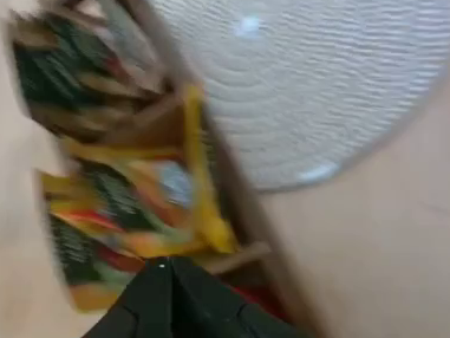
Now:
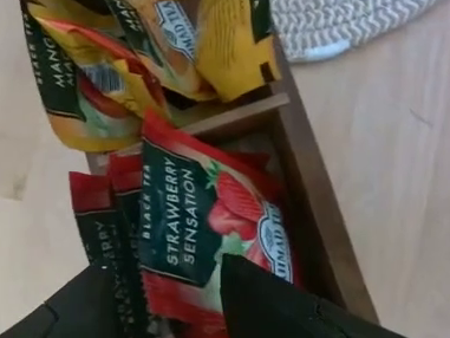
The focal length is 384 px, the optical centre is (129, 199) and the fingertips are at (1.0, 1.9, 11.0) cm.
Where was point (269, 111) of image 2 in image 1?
[254, 261]
